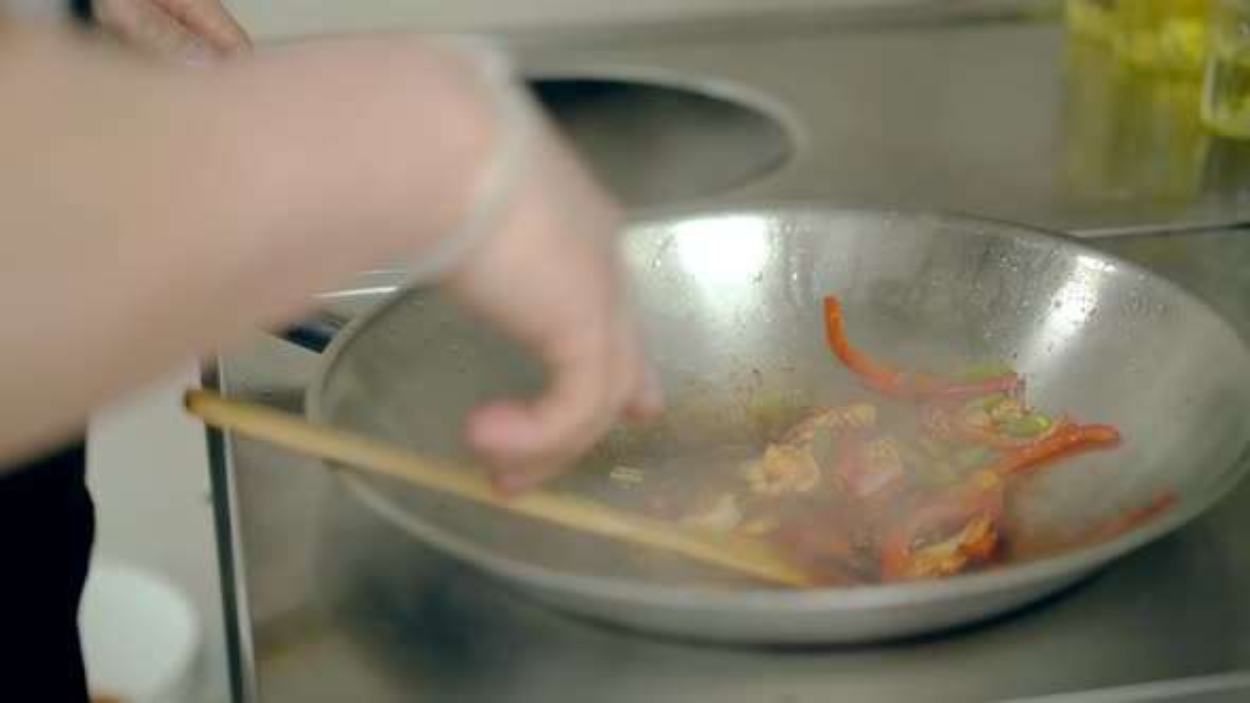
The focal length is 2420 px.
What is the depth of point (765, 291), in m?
1.194
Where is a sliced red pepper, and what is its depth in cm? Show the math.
Position in the image: (897, 375)
Edge pixels: (829, 344), (1009, 390)
Span in the image = √((1009 - 829)² + (390 - 344)²) = 186 px
Real span ≈ 8.9 cm
Depth = focal length · real span / span in the image = 2420 · 8.9 / 186 = 115.8 cm
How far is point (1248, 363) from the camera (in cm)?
104.8
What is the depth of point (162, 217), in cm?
79.5
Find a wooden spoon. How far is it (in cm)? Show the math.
Position in the image: (490, 496)
Edge pixels: (185, 399), (808, 581)
Span in the image = √((808 - 185)² + (581 - 399)²) = 649 px
Real span ≈ 26.5 cm
Depth = focal length · real span / span in the image = 2420 · 26.5 / 649 = 98.8 cm
